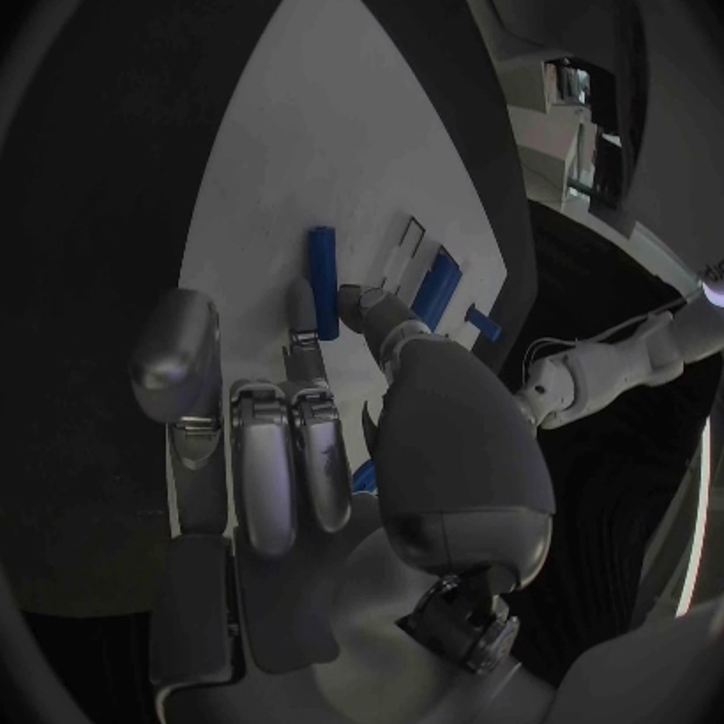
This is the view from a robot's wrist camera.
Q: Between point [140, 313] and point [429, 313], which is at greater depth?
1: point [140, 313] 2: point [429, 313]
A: 2
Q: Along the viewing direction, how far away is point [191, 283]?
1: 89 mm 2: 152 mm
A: 1
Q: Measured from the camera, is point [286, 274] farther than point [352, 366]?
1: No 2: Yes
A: 1
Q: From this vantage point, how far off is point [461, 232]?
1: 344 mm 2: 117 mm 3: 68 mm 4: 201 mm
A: 4
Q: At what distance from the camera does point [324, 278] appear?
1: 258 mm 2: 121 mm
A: 2
